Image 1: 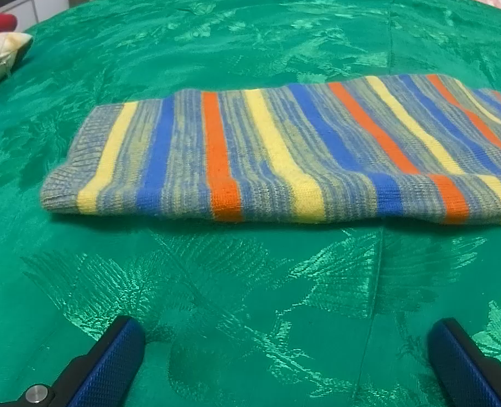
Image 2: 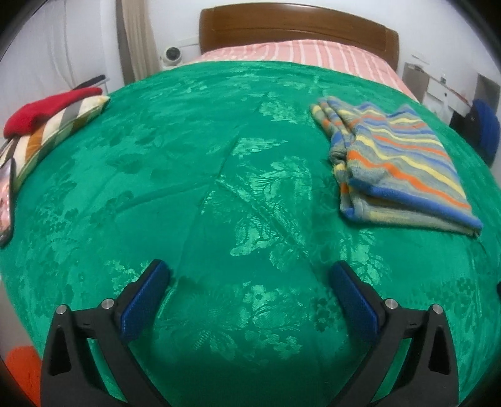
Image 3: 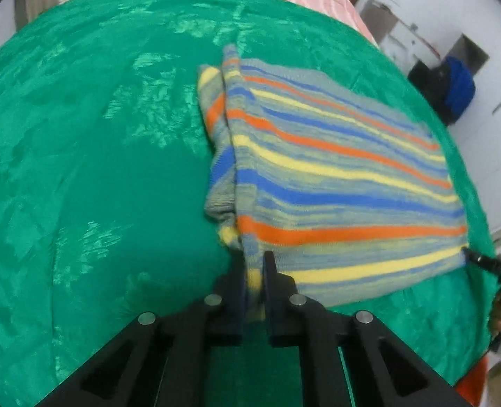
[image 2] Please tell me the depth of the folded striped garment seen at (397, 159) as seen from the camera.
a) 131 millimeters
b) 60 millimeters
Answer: a) 131 millimeters
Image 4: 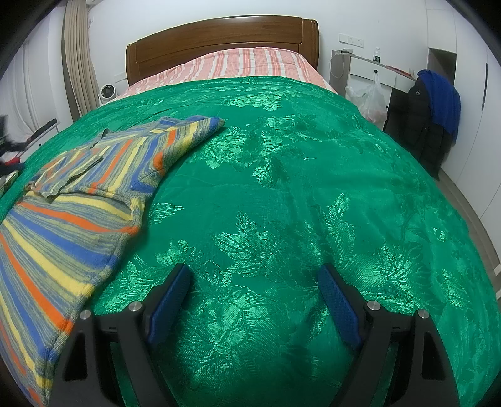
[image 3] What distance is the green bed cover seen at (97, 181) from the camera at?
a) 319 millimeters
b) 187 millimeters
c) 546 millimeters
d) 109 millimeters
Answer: d) 109 millimeters
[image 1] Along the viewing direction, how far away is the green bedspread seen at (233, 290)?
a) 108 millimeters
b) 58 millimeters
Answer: a) 108 millimeters
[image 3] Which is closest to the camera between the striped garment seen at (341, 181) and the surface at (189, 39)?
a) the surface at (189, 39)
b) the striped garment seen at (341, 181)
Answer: b) the striped garment seen at (341, 181)
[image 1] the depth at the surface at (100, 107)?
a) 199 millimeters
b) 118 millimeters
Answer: a) 199 millimeters
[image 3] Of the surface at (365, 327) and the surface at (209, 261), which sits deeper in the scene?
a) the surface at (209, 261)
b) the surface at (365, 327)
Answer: a) the surface at (209, 261)
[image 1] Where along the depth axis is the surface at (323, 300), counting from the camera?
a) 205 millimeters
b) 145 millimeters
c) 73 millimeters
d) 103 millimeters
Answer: d) 103 millimeters
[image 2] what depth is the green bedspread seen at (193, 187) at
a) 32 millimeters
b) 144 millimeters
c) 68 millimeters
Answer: b) 144 millimeters
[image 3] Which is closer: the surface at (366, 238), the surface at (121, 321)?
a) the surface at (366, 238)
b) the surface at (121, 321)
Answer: b) the surface at (121, 321)
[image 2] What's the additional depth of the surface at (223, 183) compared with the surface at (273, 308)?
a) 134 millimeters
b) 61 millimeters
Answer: b) 61 millimeters
